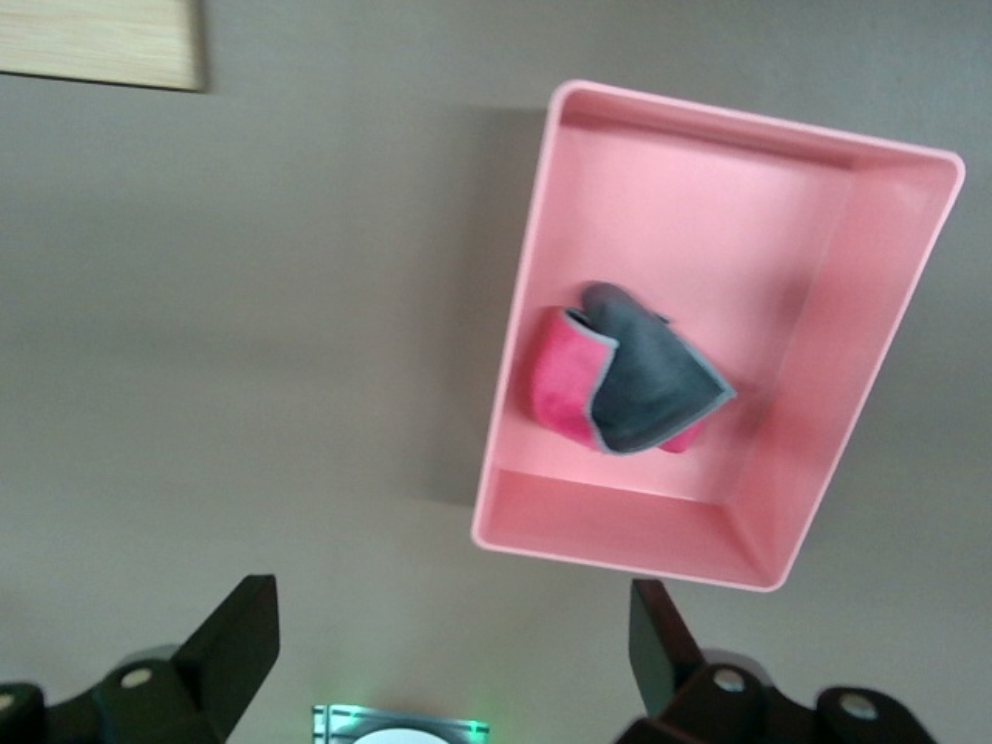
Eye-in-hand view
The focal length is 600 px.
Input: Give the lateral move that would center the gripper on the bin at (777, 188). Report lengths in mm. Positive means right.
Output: +220
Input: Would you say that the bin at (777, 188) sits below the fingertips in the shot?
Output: no
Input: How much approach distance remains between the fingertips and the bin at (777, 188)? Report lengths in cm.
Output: 29.9
